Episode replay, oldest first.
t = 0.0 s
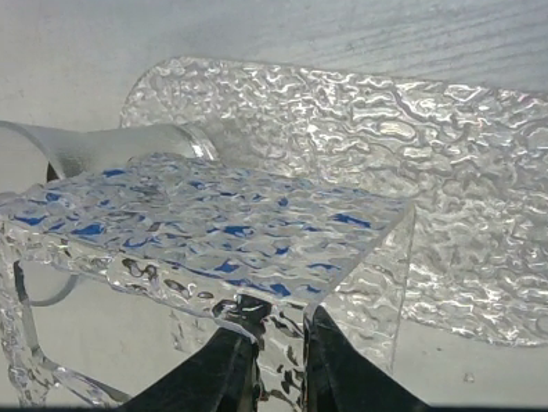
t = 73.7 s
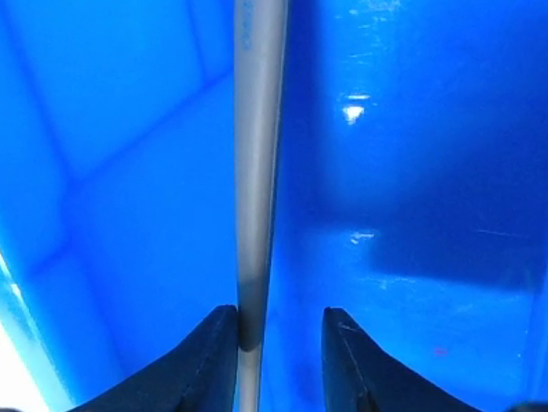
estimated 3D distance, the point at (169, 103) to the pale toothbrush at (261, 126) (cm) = 1.9
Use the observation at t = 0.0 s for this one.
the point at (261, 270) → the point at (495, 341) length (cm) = 17.4
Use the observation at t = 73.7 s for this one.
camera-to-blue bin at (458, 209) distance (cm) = 13.7
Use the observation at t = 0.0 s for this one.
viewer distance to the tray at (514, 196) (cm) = 24.0
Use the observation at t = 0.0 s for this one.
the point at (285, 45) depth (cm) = 28.3
